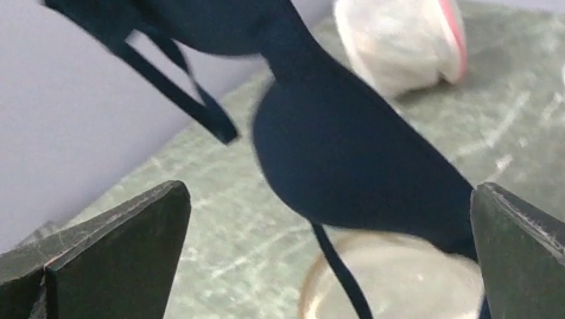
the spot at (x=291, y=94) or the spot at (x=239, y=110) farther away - The spot at (x=239, y=110).
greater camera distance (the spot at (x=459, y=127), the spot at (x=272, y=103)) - The spot at (x=459, y=127).
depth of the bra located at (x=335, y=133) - 23 cm.
